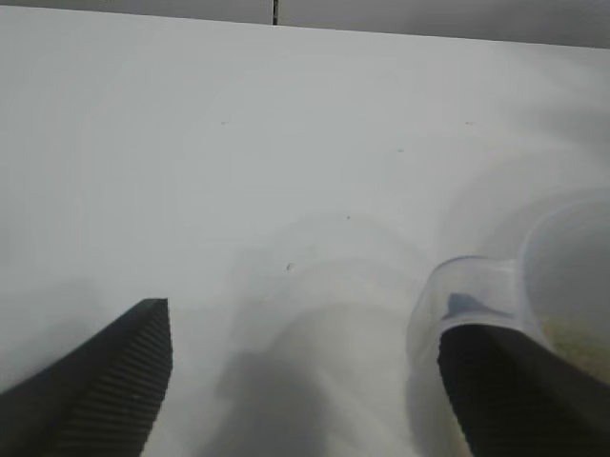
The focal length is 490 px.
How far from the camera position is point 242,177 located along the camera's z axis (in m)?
0.249

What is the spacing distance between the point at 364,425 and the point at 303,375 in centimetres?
2.7

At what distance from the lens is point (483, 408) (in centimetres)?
10.0

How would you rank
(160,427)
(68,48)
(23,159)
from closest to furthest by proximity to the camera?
1. (160,427)
2. (23,159)
3. (68,48)

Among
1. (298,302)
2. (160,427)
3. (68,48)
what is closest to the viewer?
(160,427)

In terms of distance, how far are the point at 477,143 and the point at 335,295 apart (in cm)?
13.6

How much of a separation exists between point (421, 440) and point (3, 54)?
0.324 metres

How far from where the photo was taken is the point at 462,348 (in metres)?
0.109

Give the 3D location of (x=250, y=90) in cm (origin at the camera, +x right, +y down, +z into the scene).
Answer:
(-3.7, -7.7, 30.3)

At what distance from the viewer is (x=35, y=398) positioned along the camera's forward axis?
0.077 metres

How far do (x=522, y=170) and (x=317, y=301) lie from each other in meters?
0.141

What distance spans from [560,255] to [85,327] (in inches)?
8.00

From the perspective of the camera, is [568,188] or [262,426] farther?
[568,188]

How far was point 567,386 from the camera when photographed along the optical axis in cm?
8.0

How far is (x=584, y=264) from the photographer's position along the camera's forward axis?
221mm

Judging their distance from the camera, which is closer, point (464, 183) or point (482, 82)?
point (464, 183)

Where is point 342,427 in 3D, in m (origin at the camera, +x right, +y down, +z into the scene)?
(0.011, 0.071, 0.167)

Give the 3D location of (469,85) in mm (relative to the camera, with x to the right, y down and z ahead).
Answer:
(103, -85, 323)

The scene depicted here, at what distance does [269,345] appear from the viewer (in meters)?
0.186

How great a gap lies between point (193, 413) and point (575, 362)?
14.0 cm

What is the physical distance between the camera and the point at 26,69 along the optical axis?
11.84 inches

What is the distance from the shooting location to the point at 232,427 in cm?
16.5

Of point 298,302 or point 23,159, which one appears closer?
point 298,302
